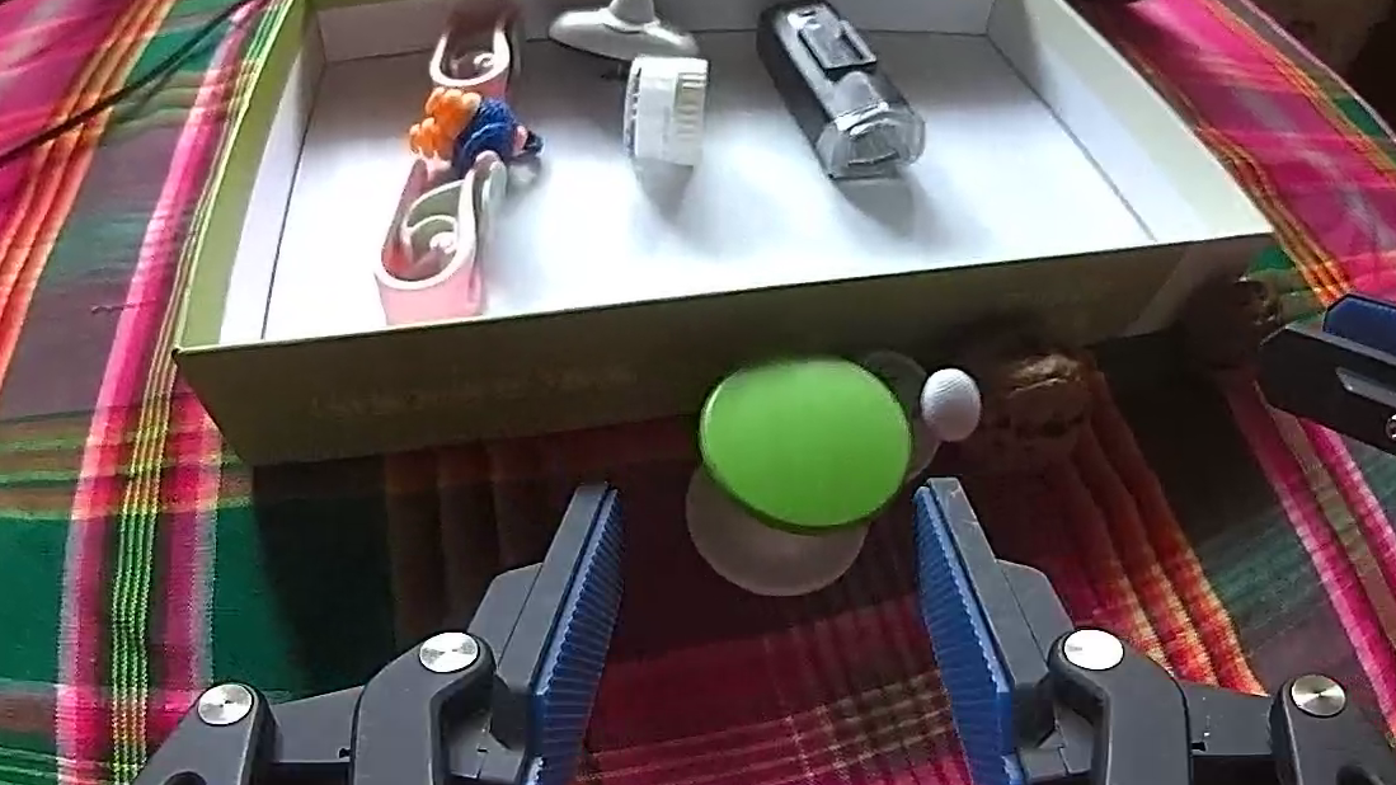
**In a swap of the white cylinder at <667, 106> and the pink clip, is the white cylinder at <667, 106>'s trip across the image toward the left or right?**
Left

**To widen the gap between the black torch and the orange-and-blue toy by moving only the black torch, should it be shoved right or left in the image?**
Right

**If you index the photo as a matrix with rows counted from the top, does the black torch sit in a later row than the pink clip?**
No

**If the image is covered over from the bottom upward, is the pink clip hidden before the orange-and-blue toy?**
Yes

